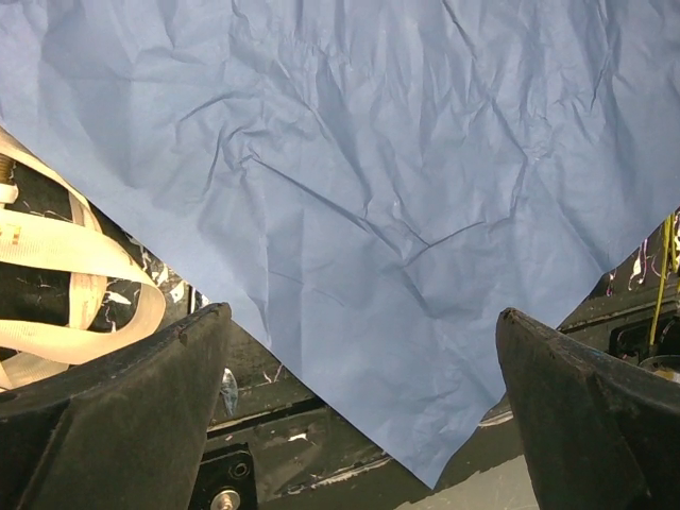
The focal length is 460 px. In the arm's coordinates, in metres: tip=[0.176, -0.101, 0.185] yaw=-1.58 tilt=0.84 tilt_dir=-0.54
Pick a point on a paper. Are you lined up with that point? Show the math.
Paper: pixel (391, 165)
Spot straight below the gripper: (235, 247)
Offset right in the picture ≈ 0.115 m
Offset up in the picture ≈ 0.052 m
Picture right, in the arm's axes = (cos(yaw), sin(yaw)) = (cos(-1.58), sin(-1.58)) = (-0.009, -1.000)
Picture up, in the arm's axes = (-sin(yaw), cos(yaw)) = (1.000, -0.009)
Move = offset right · picture right + offset up · picture up = 0.115 · (-0.009, -1.000) + 0.052 · (1.000, -0.009) = (0.051, -0.115) m
New position = tip + move = (0.176, -0.101) + (0.051, -0.115) = (0.227, -0.216) m
Length of the move = √(0.051² + (-0.115)²) = 0.126 m
Lined up (within 0.02 m)? 0.126 ≥ 0.02, so no
